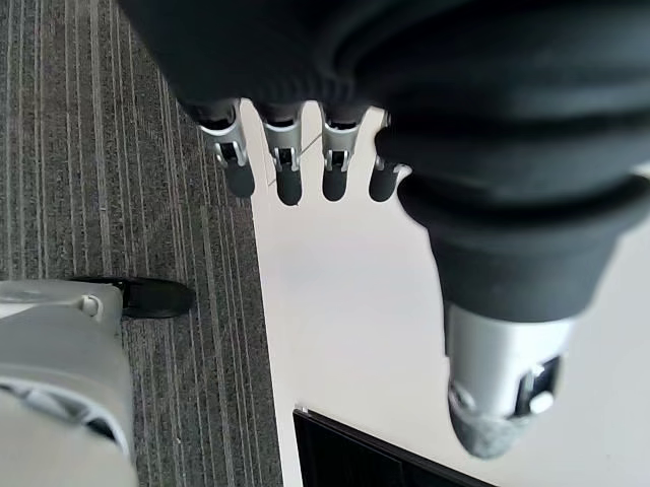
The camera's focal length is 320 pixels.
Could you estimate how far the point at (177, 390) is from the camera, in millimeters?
568 millimeters
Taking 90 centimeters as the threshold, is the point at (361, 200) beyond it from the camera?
no
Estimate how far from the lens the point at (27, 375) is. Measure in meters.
0.145 meters
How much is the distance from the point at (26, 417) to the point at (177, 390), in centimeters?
48.7 centimeters
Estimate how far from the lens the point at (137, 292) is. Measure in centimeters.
54.1 centimeters
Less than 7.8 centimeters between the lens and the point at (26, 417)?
no
